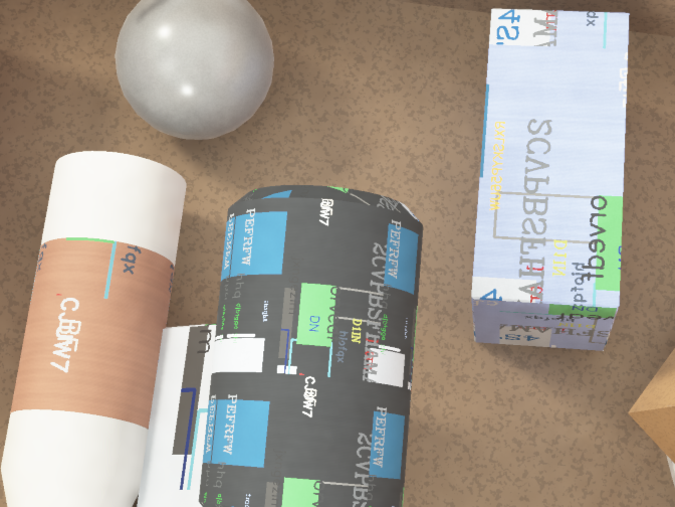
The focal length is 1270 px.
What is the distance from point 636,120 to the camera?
2.118 ft

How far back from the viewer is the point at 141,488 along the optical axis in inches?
21.15

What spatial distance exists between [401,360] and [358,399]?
0.082 feet

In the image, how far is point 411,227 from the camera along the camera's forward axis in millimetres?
453

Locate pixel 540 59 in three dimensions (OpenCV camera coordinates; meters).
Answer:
(0.091, -0.086, 0.564)

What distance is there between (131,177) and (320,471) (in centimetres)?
18.9

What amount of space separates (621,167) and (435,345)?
125mm

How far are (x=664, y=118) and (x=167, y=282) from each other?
270mm

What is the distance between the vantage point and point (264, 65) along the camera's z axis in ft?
1.911

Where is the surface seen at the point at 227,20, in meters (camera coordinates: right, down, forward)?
(-0.049, -0.104, 0.568)

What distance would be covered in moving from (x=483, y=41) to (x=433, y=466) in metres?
0.220

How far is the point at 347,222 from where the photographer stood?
1.433 feet

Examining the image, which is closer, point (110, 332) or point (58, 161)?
point (110, 332)

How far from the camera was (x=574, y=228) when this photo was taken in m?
0.538

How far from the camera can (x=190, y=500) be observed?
20.46 inches

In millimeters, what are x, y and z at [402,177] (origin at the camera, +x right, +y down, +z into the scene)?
(32, -38, 627)

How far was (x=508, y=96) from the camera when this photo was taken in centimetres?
56.0

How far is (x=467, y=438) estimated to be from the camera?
59.1 centimetres

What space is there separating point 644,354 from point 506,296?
11.3cm
